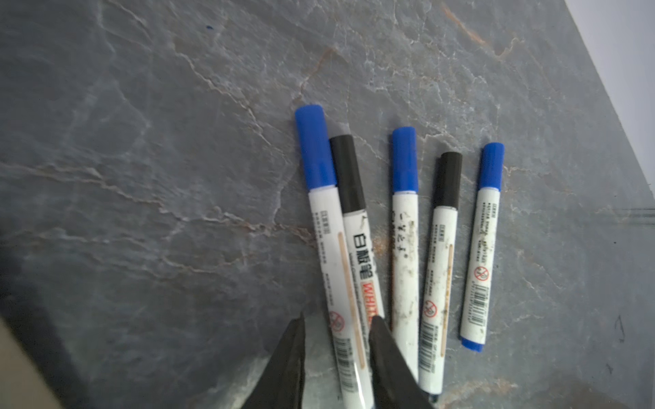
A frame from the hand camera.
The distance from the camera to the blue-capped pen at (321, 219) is 4.0 inches.
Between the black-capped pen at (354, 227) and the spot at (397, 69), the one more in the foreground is the black-capped pen at (354, 227).
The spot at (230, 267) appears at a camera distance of 3.7 inches.
